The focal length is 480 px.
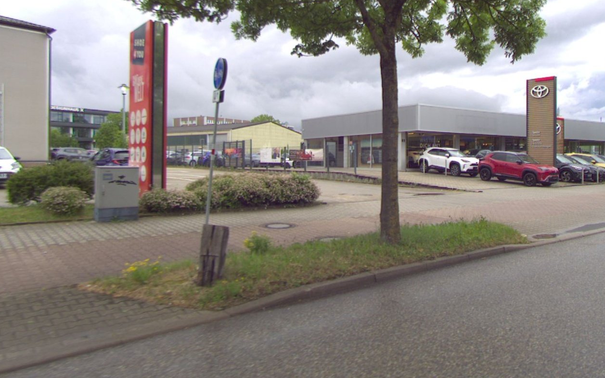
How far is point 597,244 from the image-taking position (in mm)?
8346

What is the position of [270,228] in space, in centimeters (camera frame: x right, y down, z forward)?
(-59, 73, 950)

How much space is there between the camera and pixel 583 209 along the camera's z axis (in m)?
13.2

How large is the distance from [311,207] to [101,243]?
19.6 ft

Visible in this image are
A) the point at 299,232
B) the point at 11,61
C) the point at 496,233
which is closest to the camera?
the point at 496,233

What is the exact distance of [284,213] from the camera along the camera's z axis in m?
11.6

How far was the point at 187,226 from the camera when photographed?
383 inches

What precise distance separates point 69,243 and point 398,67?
5.83m

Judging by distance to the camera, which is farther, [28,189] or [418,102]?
[418,102]

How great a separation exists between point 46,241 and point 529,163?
68.6 feet

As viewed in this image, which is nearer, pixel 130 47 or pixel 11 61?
pixel 130 47

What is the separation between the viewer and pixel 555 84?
24.0 m

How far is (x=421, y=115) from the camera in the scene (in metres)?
27.7

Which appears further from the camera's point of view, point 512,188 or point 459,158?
point 459,158

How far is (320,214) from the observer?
1160 cm

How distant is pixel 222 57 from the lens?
30.4 feet

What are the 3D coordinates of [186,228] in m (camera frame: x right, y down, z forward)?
(-2.17, 0.71, 9.38)

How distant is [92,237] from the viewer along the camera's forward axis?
8.48 m

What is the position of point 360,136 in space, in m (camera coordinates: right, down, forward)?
(4.23, -3.63, 34.25)

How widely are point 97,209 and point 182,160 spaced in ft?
131

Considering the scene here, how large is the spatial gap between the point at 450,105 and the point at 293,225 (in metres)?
21.9

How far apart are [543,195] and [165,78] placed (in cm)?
1388

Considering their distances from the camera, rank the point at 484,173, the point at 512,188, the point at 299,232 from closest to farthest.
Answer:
the point at 299,232 → the point at 512,188 → the point at 484,173
